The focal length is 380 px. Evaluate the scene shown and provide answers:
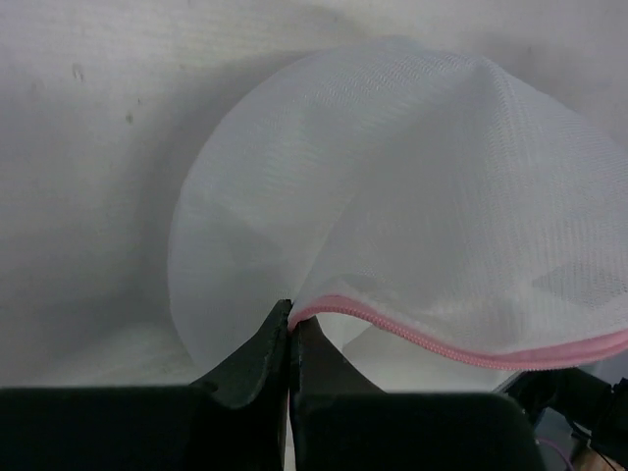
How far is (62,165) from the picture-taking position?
0.382 ft

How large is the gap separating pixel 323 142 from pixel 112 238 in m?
0.091

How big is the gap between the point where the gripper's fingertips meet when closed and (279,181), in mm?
51

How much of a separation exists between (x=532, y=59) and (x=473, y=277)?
21.8cm

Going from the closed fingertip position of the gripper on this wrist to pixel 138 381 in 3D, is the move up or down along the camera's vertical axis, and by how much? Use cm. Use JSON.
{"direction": "down", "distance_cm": 3.4}

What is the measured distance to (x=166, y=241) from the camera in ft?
0.473

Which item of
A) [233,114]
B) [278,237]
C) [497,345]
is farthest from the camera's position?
[278,237]

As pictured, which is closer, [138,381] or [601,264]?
[601,264]

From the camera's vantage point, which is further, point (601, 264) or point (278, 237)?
point (278, 237)

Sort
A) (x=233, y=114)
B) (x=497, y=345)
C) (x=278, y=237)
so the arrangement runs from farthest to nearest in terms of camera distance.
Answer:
1. (x=278, y=237)
2. (x=233, y=114)
3. (x=497, y=345)

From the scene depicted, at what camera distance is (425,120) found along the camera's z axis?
0.527 ft

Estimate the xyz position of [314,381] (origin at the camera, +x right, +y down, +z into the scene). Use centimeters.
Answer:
(-0.1, 2.7, 7.4)

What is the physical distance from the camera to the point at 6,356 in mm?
123

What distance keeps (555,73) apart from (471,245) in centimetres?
24.4

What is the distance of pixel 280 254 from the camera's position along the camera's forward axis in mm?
171

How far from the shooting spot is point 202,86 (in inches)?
5.31

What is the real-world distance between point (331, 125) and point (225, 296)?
0.282 ft

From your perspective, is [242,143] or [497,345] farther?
[242,143]

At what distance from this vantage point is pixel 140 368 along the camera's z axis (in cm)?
15.4

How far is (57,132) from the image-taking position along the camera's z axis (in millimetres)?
113

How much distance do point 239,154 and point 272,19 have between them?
0.171ft

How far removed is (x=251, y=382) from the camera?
73 mm

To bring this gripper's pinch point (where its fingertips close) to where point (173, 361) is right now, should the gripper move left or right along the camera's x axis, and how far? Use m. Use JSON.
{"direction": "left", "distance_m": 0.055}

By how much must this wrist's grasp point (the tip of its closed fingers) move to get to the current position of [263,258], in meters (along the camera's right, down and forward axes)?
(-0.017, -0.016, 0.019)

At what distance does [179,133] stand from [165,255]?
0.046 m

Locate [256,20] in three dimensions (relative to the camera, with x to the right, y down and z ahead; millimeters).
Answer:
(-23, -80, 139)

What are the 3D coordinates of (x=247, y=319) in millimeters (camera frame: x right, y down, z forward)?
(-33, 36, 172)
